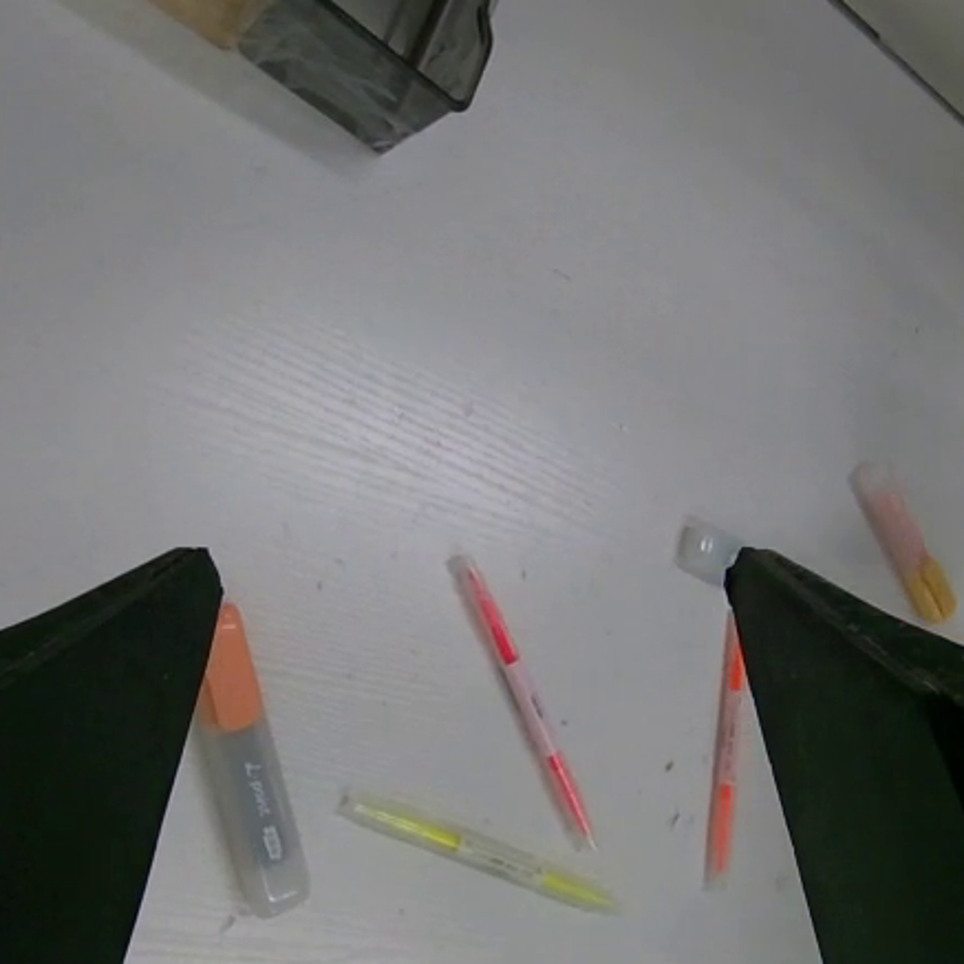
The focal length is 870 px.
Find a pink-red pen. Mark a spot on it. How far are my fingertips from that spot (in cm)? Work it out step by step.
Where the fingertips would meet: pixel (473, 565), depth ≈ 14.9 cm
Pink-red pen: pixel (468, 579), depth ≈ 38.5 cm
Forward = object depth - fingertip depth = 38.5 - 14.9 = 23.6 cm
Right of the fingertips ≈ -1.1 cm
Down from the fingertips ≈ 3.2 cm
Straight-line distance = √(forward² + right² + down²) = √(23.6² + (-1.1)² + 3.2²) = 23.8 cm
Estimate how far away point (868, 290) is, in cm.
55.5
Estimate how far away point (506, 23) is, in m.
0.421
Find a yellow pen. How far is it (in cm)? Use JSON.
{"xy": [400, 821], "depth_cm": 36.1}
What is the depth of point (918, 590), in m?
0.544
